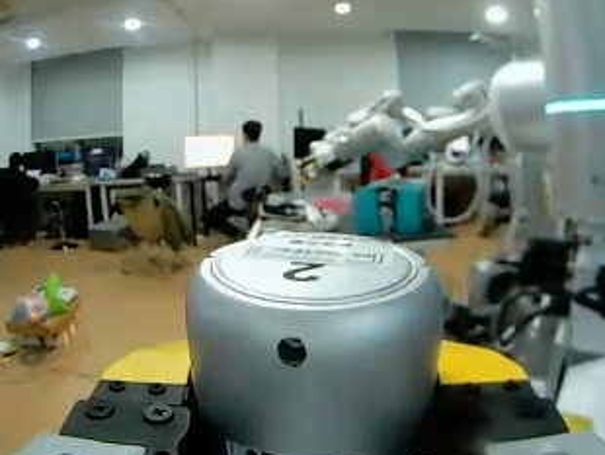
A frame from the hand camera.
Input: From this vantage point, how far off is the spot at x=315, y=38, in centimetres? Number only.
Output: 442.8
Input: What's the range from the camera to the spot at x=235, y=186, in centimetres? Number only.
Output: 384.2
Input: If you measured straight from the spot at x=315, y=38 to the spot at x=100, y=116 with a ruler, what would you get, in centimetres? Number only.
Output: 284.7
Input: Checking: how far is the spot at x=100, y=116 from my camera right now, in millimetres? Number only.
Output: 4644
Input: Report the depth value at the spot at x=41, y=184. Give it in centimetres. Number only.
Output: 443.2
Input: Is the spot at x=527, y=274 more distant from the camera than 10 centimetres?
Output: Yep.
